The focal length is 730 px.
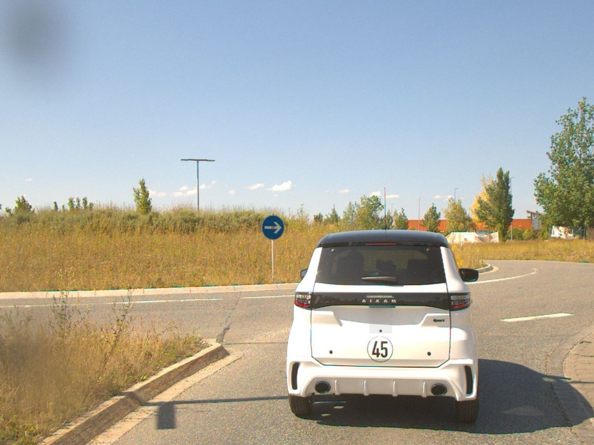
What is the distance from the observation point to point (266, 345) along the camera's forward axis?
29.7ft

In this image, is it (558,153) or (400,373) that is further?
(558,153)

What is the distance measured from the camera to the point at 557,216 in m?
54.9

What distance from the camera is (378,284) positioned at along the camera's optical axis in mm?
5374

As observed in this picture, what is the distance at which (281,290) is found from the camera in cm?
1600

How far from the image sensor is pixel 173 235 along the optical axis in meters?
21.8

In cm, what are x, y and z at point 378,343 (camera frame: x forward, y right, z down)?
(540, 61, 86)

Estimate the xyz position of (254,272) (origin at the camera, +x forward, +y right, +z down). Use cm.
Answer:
(1745, -103, 115)

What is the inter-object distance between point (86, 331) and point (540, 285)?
40.7 ft

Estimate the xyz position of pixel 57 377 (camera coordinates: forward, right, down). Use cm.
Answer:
(592, -196, 121)

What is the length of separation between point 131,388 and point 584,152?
5341 cm

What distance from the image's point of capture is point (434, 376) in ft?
17.3

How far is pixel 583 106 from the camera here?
180ft

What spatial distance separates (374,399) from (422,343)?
636mm

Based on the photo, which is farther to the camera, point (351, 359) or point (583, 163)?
point (583, 163)

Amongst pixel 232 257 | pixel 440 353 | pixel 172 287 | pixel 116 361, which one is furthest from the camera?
pixel 232 257

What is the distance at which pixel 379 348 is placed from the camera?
210 inches

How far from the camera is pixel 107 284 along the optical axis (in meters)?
16.4

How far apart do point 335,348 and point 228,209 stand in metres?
20.3

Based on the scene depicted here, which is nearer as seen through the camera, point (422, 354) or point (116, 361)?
point (422, 354)

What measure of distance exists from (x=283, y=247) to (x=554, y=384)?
15075mm

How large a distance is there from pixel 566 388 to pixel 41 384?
4.69 meters

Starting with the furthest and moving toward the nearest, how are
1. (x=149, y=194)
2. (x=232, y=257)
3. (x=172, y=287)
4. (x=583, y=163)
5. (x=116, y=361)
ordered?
(x=583, y=163)
(x=149, y=194)
(x=232, y=257)
(x=172, y=287)
(x=116, y=361)
